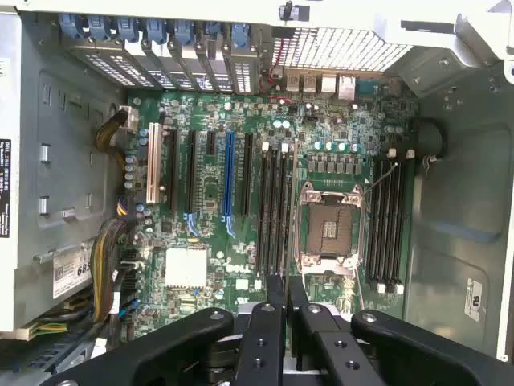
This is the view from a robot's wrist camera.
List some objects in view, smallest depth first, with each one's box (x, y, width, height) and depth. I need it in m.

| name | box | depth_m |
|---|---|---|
| black cable bundle | [91, 218, 37, 104] | 0.272 |
| white PCI slot | [146, 123, 16, 80] | 0.332 |
| black RAM slot | [167, 129, 13, 84] | 0.339 |
| blue PCIe slot | [222, 132, 13, 106] | 0.341 |
| black RAM slot | [242, 133, 11, 83] | 0.341 |
| green motherboard | [120, 81, 298, 256] | 0.341 |
| black RAM slot | [186, 130, 11, 83] | 0.341 |
| black RAM slot | [206, 131, 10, 24] | 0.343 |
| black RAM slot | [255, 152, 13, 121] | 0.347 |
| black RAM slot | [274, 154, 14, 119] | 0.348 |
| black RAM slot | [392, 164, 16, 118] | 0.349 |
| black RAM slot | [377, 162, 14, 119] | 0.349 |
| black RAM slot | [386, 164, 16, 120] | 0.349 |
| black RAM slot | [281, 160, 11, 113] | 0.350 |
| black RAM slot | [370, 161, 14, 120] | 0.350 |
| black RAM slot | [264, 150, 14, 124] | 0.351 |
| CPU socket | [295, 182, 70, 94] | 0.352 |
| black RAM slot | [365, 162, 15, 118] | 0.355 |

